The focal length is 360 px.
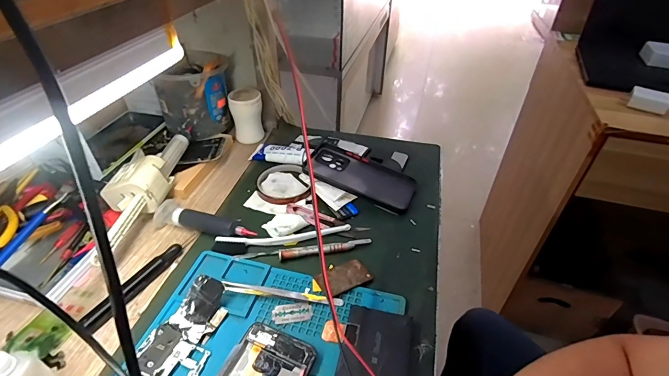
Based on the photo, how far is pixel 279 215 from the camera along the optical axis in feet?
1.58

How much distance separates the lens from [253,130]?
615 mm

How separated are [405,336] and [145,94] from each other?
0.62m

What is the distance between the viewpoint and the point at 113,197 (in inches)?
18.22

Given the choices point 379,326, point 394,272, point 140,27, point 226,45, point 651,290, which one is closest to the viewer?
point 140,27

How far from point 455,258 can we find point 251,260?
1.16 meters

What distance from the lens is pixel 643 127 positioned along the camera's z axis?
62.7 centimetres

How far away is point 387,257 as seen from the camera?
17.31 inches

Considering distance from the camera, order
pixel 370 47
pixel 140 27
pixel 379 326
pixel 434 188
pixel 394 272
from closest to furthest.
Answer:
pixel 140 27 < pixel 379 326 < pixel 394 272 < pixel 434 188 < pixel 370 47

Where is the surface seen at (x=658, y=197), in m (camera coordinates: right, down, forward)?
(0.610, 0.018, 0.678)

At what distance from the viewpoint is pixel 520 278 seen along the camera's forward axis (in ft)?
3.39

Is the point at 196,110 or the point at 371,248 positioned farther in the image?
the point at 196,110

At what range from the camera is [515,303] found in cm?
109.5

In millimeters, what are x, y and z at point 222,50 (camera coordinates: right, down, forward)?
(-193, -236, 621)

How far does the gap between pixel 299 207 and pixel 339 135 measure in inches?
7.93

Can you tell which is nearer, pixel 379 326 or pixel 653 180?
pixel 379 326

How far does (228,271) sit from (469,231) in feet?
4.19

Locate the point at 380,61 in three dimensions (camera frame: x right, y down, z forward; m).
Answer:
(0.288, -0.790, 2.248)

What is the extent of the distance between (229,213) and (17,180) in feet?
0.93

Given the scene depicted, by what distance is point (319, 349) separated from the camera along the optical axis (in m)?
0.35

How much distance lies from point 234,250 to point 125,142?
34.1cm

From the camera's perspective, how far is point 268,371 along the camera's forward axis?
1.083 feet

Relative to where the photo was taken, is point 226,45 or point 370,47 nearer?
point 226,45
